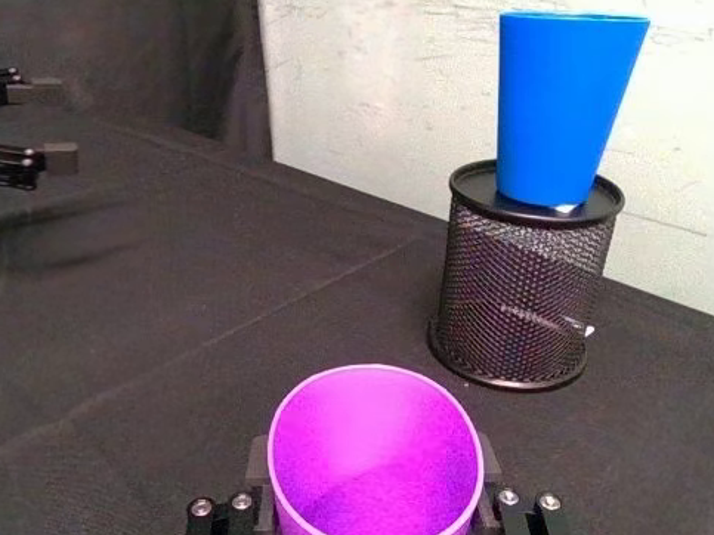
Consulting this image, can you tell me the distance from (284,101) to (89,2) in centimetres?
35.5

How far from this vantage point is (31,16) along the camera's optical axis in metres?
0.751

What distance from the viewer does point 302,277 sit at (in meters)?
0.410

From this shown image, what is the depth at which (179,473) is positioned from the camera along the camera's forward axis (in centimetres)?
24.7

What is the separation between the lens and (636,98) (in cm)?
63.0

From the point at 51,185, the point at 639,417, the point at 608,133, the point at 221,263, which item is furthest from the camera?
the point at 51,185

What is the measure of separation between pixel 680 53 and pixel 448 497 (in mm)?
587

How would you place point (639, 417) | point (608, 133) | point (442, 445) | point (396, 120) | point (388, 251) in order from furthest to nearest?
point (396, 120) → point (388, 251) → point (639, 417) → point (608, 133) → point (442, 445)

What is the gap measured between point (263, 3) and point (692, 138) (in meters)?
0.705

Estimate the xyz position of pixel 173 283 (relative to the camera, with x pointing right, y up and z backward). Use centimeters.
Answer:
(-12.7, -1.1, -39.5)

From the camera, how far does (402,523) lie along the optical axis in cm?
17.4

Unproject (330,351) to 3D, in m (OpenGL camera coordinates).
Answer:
(-0.016, -0.048, -0.333)

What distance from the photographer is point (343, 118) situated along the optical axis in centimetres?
94.9

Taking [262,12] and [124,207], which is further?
[262,12]

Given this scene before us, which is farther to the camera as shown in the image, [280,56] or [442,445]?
[280,56]

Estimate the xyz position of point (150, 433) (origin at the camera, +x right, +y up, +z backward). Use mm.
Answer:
(-97, -78, -268)

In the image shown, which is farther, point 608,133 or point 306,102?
point 306,102

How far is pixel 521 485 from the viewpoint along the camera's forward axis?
252mm

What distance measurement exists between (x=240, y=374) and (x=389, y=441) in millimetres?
160

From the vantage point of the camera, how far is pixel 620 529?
0.768 feet

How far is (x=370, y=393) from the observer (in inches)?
6.44

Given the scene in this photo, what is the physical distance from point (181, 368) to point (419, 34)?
63.6 cm

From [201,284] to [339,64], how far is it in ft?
2.044
